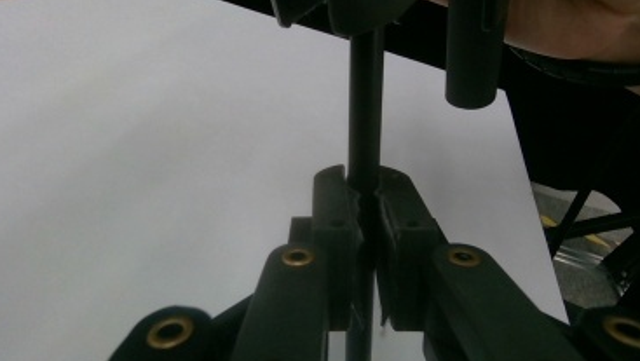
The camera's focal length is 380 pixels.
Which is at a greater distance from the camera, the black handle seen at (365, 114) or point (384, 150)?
Point (384, 150)
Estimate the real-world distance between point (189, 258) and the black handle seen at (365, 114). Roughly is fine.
13 cm
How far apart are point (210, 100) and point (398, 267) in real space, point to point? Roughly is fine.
25 cm
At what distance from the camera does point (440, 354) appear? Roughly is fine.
7 cm
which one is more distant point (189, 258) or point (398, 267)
Point (189, 258)
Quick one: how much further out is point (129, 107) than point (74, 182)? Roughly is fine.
6 cm
